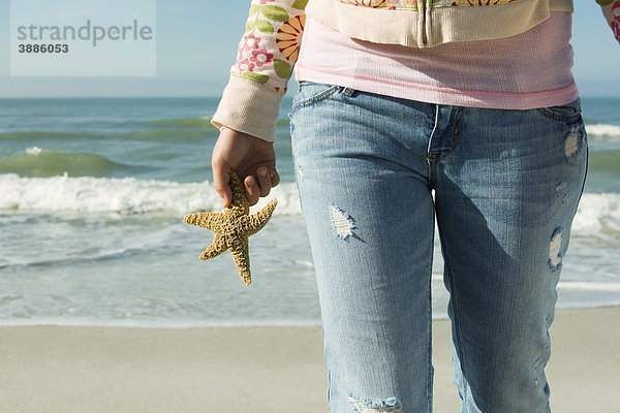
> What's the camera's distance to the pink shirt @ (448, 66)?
1.308 m.
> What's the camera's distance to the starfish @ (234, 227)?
1.505 m.
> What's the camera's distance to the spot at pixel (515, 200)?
1.346 m.
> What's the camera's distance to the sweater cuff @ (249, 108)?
1.458 m.
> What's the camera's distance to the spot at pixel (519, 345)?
1.430 m.
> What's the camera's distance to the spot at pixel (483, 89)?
1.309 m.
